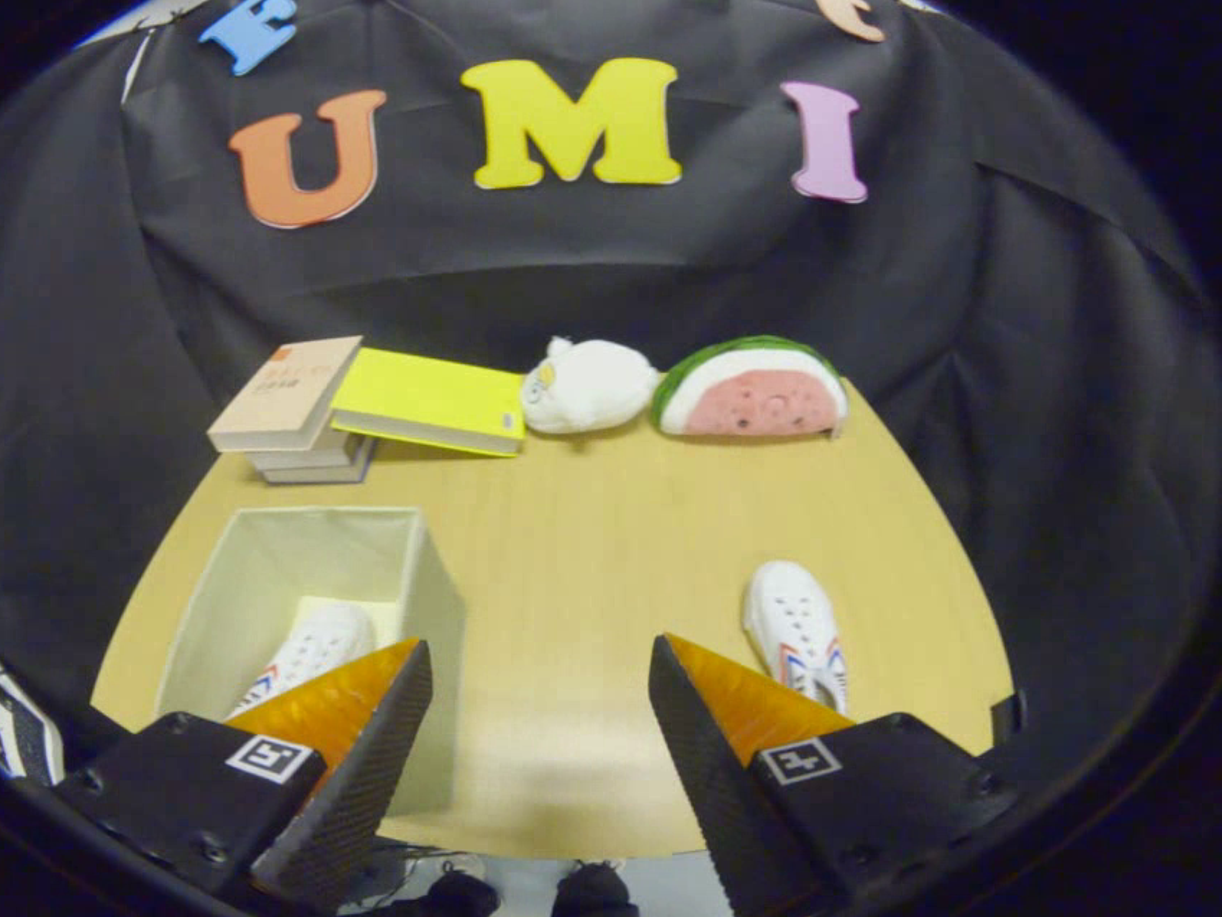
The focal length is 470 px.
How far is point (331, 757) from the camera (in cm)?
7.3
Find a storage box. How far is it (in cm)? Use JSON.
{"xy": [300, 556], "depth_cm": 40.8}
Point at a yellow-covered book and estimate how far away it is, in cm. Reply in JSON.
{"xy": [428, 400], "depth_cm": 61.1}
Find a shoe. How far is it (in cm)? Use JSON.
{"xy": [793, 631], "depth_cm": 34.2}
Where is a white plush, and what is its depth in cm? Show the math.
Location: (587, 390)
Edges: (524, 383), (652, 391)
Size in pixels = √((652 − 524)² + (391 − 383)²) = 128 px
True size ≈ 17.8 cm
Distance from the camera = focal length × true size / size in pixels = 470 × 17.8 / 128 = 65.4 cm
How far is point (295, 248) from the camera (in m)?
0.67
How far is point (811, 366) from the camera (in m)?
0.55
